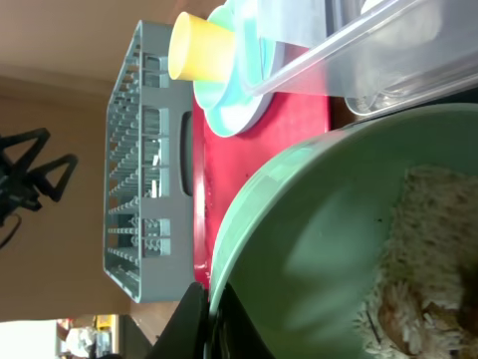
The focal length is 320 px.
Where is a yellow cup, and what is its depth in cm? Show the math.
Location: (203, 41)
Endpoints: (199, 80), (204, 20)
Apparent span = √((204 - 199)² + (80 - 20)²) = 60 px
Real span ≈ 6.5 cm
Distance = focal length · real span / apparent span = 320 · 6.5 / 60 = 34.7 cm
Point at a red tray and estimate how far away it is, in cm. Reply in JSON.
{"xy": [229, 159], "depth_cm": 44.6}
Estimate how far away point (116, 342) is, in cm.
171.9
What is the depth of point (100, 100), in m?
1.101
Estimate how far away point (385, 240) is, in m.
0.138
